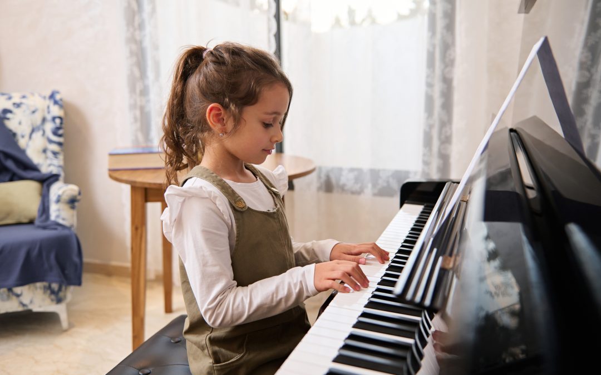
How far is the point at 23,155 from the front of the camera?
2543 mm

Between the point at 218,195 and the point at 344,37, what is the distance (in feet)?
4.78

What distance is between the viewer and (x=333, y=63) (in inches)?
90.9

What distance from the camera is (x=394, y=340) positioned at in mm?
668

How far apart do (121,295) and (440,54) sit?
197 centimetres

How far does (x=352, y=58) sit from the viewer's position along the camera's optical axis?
7.48 ft

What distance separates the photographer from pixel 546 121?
1.19 m

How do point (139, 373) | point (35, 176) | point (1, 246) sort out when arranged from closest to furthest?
point (139, 373)
point (1, 246)
point (35, 176)

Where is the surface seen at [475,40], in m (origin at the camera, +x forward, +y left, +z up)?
(2.02, -0.69, 0.58)

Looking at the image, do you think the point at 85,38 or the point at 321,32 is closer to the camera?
the point at 321,32

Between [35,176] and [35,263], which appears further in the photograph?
[35,176]

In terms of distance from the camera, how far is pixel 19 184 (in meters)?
2.46

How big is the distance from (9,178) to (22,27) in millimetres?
910

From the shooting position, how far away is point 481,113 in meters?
2.08

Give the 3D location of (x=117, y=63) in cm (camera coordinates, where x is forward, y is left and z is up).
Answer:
(278, 99, 67)

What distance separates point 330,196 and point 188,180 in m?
1.40

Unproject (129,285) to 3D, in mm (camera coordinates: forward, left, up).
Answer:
(2840, 943, -543)

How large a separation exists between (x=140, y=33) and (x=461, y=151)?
5.52 feet

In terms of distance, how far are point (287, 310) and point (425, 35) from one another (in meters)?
1.45

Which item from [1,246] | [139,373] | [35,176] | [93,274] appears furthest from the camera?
[93,274]

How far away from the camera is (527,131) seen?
125cm

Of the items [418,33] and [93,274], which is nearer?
[418,33]

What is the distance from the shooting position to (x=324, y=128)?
2.39 m
